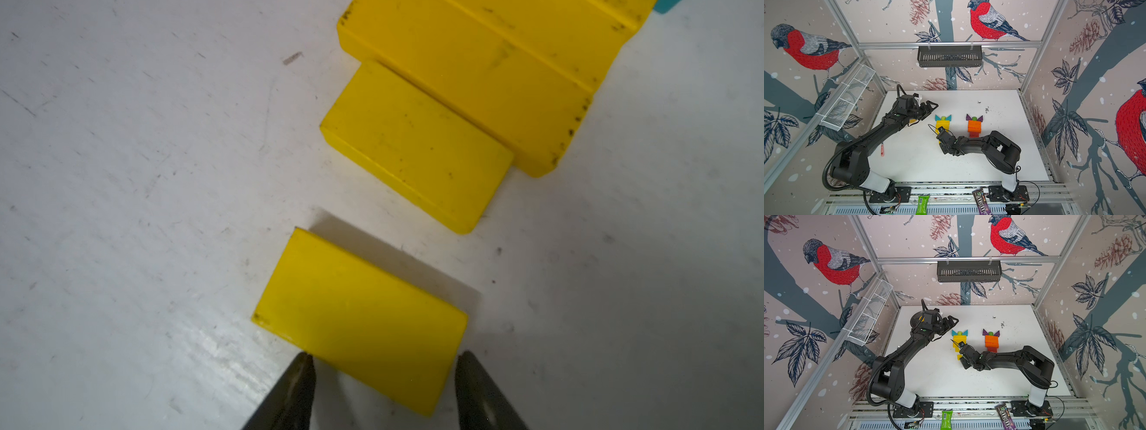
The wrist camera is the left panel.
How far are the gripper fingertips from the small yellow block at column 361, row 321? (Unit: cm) 1.9 cm
